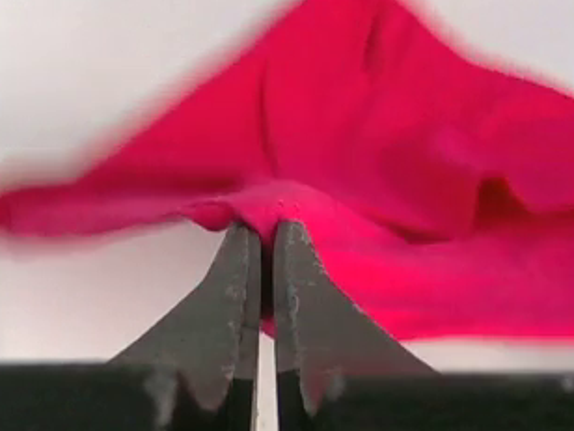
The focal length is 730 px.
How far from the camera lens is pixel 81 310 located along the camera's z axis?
386 mm

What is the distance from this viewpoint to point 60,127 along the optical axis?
403 mm

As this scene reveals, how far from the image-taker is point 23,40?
1.323 ft

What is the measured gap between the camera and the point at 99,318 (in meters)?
0.390

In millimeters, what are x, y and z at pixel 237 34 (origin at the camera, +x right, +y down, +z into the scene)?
(-33, -124, 483)

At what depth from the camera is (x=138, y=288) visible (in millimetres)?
405

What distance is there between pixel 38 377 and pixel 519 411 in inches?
0.88

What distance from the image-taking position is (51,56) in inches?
16.13

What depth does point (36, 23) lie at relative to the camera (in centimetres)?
41.0

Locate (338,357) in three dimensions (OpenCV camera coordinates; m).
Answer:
(0.006, 0.015, 0.082)

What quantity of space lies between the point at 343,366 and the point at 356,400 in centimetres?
4.4

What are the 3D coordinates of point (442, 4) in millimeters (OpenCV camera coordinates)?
(131, -178, 598)

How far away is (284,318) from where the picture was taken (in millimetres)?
96

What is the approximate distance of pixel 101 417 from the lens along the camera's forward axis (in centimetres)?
3.4
